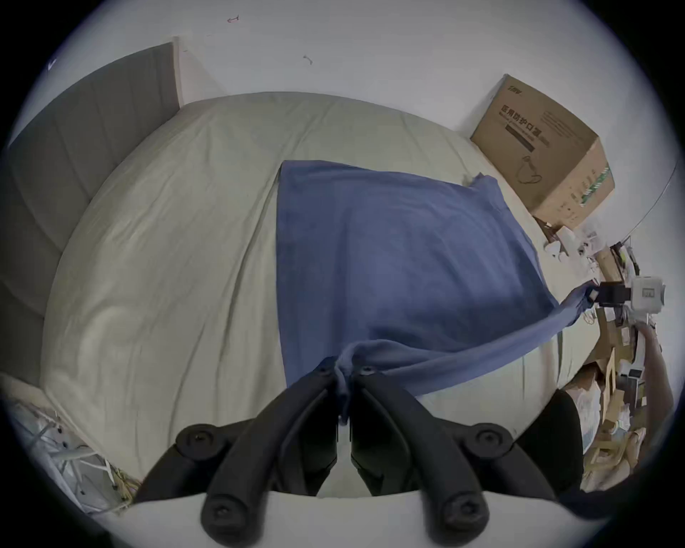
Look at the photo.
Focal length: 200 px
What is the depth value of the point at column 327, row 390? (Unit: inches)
3.1 inches.
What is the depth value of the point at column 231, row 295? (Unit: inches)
8.5 inches.
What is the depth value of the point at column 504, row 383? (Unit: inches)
8.8 inches.
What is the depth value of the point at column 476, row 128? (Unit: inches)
30.9 inches.
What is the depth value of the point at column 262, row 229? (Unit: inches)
10.5 inches.
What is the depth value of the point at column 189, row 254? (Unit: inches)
8.9 inches.
